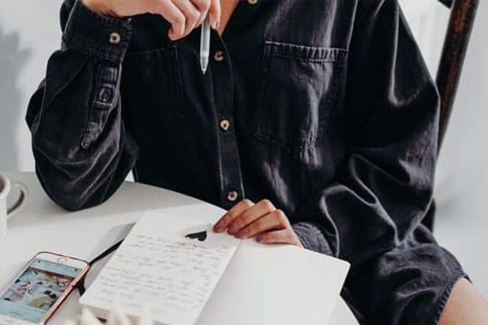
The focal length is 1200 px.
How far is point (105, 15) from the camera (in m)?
1.283
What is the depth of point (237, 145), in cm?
147.8
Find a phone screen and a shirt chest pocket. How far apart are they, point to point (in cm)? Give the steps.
Phone screen: pixel (36, 290), depth: about 118.9 cm
Shirt chest pocket: pixel (298, 93), depth: about 144.8 cm
Gap across the image: about 32.4 cm
Depth gap = 144.8 - 118.9 = 25.9 cm
Distance = sqrt(gap across the image^2 + depth gap^2) = sqrt(32.4^2 + 25.9^2) = 41.5 cm
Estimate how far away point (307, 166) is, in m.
1.491
